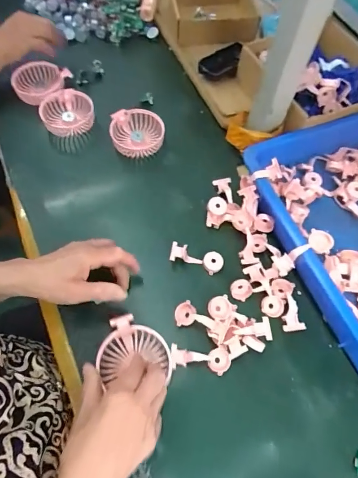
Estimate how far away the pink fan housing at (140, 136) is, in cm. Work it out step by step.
Edges: (109, 132), (165, 132)
Real span ~ 9.7 cm
Span in pixels = 165 - 109 = 56 px
Focal length ~ 360 px
Distance = focal length * real span / span in pixels = 360 * 9.7 / 56 = 62.4 cm
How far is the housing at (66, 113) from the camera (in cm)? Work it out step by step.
Edges: (38, 113), (94, 114)
Real span ~ 10.0 cm
Span in pixels = sqrt((94 - 38)**2 + (114 - 113)**2) = 56 px
Distance = focal length * real span / span in pixels = 360 * 10.0 / 56 = 64.3 cm
